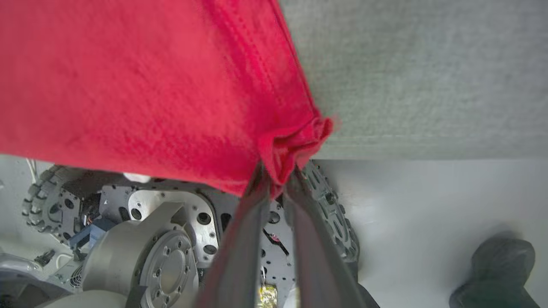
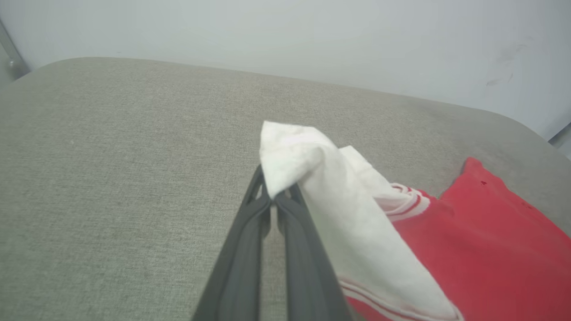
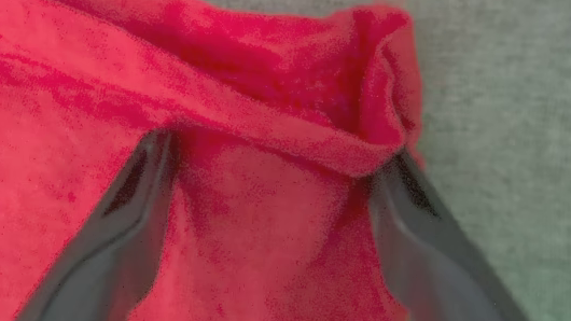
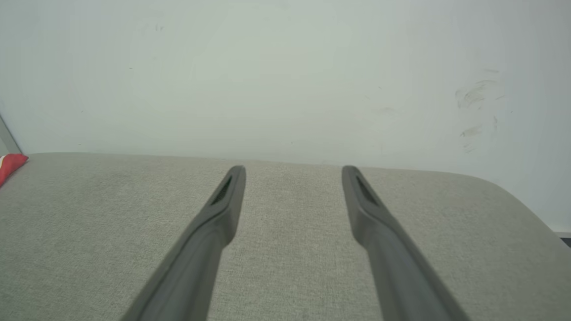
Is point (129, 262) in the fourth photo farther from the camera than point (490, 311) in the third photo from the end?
Yep
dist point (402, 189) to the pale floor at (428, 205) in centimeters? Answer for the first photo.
About 2.8 cm
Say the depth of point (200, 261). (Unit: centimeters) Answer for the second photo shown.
About 18.0 cm
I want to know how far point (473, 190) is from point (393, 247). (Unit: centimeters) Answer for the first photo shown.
About 8.9 cm
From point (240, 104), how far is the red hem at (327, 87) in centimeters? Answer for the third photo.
About 1.6 cm
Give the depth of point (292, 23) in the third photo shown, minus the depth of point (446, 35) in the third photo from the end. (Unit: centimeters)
-48.0 cm
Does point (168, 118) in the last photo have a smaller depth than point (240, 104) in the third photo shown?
Nope
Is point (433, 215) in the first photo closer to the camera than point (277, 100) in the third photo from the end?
Yep
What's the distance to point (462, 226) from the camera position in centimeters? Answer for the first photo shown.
About 18.1 cm
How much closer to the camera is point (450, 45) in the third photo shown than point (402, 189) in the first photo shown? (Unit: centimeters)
8.8 cm
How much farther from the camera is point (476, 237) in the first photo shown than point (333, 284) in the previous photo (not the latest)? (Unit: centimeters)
8.7 cm
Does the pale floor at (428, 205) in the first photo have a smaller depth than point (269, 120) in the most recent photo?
Yep
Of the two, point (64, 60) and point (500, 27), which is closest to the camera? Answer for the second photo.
Point (64, 60)
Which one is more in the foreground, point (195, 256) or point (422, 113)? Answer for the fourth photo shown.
Point (195, 256)
